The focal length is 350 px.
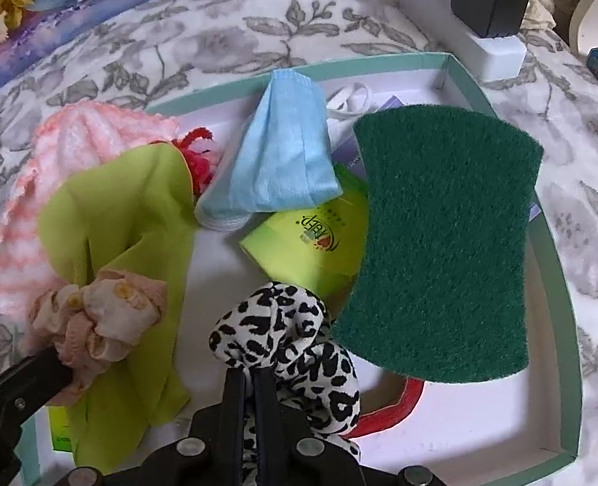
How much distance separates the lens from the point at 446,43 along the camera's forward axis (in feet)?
0.746

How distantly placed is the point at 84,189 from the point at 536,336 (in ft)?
0.795

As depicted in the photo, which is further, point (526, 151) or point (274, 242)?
point (274, 242)

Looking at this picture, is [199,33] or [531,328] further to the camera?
[199,33]

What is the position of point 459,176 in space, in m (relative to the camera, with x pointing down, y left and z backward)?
(-0.024, -0.057, -0.113)

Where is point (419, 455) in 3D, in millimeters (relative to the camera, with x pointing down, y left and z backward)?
(95, -60, -134)

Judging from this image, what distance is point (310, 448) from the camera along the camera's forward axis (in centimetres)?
7.3

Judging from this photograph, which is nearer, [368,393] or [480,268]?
[480,268]

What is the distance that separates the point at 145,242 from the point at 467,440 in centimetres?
18.4

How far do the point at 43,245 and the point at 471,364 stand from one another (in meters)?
0.220

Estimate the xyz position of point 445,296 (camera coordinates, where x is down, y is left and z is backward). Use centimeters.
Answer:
(1.6, -5.0, -11.0)

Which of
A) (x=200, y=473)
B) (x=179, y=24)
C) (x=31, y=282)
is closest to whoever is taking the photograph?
(x=200, y=473)

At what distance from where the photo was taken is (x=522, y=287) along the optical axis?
0.343 feet

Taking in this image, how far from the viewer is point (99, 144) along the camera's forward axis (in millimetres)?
167

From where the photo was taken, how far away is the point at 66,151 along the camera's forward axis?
0.157 meters

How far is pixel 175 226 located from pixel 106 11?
36.0 cm

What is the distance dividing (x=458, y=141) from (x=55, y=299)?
173mm

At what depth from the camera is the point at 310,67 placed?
19.2cm

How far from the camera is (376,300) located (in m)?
0.116

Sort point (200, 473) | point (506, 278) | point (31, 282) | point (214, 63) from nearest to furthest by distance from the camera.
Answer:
point (200, 473) < point (506, 278) < point (31, 282) < point (214, 63)

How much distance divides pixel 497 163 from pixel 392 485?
10.8 centimetres

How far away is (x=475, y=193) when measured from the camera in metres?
0.111

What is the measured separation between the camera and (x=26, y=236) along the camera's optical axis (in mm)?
159
